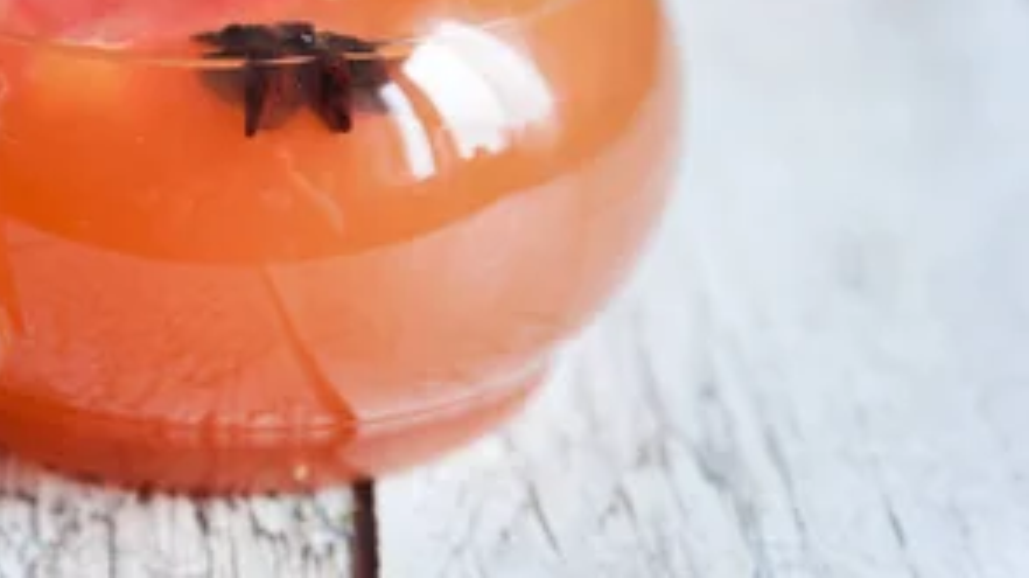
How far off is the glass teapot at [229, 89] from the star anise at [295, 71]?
11 mm.
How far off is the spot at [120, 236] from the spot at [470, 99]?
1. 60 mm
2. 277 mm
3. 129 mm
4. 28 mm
1
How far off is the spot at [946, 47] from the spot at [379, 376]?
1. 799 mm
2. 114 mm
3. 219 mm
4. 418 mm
3
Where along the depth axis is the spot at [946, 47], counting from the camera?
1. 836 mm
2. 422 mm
1
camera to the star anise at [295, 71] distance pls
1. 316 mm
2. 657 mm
2
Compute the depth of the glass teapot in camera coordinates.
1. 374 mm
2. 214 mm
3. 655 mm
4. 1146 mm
3
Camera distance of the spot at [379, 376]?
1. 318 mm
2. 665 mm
2
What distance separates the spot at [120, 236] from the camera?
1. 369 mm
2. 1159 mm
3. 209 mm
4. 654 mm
4
